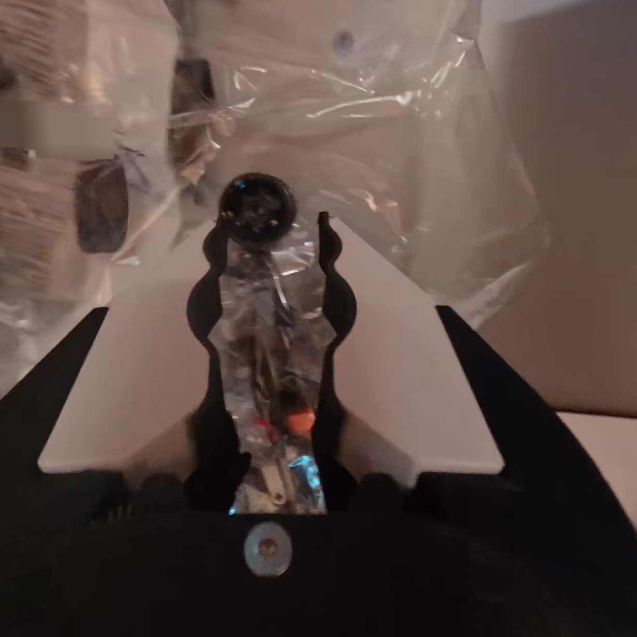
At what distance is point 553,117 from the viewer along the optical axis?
169 mm

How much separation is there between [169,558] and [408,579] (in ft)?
0.09

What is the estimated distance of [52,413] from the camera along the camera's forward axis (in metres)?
0.07

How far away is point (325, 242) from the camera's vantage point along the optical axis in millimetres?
126

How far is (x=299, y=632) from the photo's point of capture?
48 mm

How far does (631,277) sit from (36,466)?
215 millimetres

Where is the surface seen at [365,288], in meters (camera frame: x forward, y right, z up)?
(0.101, 0.010, 0.008)

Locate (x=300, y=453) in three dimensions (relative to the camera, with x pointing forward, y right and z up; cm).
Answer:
(21.1, -1.1, -6.2)

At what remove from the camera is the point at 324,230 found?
0.408 ft

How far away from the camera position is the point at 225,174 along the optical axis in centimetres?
17.7

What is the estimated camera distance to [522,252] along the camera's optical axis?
0.610 feet

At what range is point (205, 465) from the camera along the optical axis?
0.694 feet

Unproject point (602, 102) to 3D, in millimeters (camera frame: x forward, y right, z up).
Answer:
(166, 110, 87)

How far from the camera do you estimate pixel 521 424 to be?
0.249 ft
